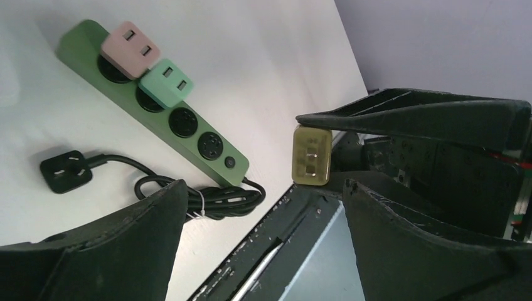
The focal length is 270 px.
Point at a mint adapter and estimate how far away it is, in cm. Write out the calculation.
Location: (165, 83)
Endpoints: (151, 70), (181, 100)
Size in the image = √((181 - 151)² + (100 - 70)²) = 42 px
Physical size ≈ 3.9 cm
Depth = focal length × physical size / size in the image = 270 × 3.9 / 42 = 25.1 cm
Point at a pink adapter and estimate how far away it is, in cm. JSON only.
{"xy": [130, 49], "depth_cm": 24.2}
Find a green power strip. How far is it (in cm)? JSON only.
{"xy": [196, 135], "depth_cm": 33.1}
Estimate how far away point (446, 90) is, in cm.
66.7
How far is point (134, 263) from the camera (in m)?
0.09
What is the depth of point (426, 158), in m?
0.18
